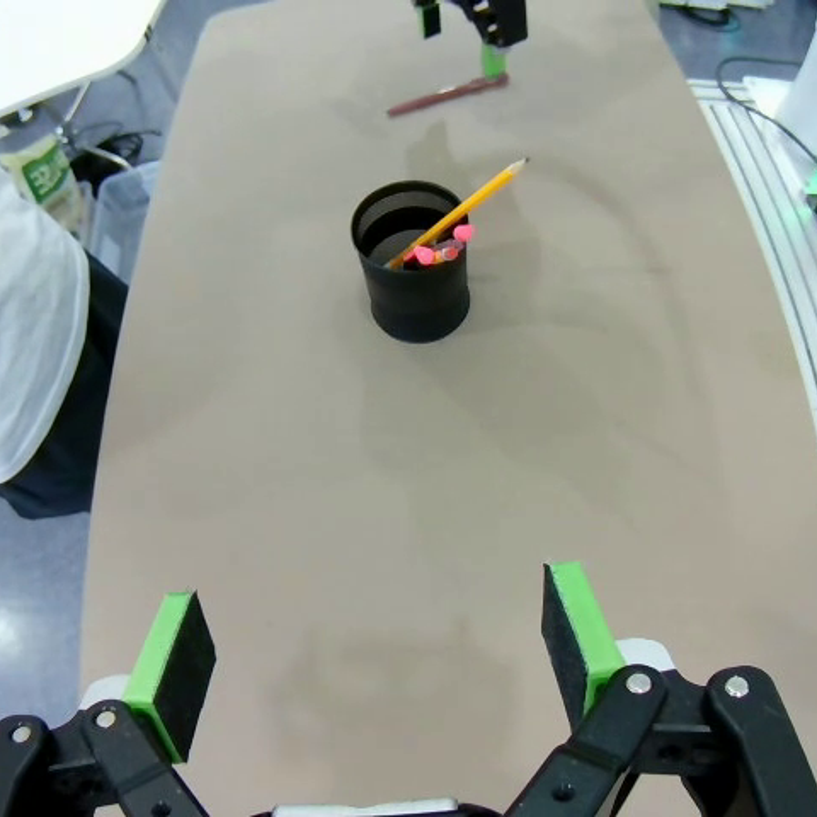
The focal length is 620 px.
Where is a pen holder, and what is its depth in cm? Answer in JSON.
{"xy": [417, 305], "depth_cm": 44.4}
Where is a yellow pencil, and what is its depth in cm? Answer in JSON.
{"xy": [428, 237], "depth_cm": 38.3}
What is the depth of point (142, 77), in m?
2.190
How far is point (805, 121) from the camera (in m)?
0.619
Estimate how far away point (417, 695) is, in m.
0.398
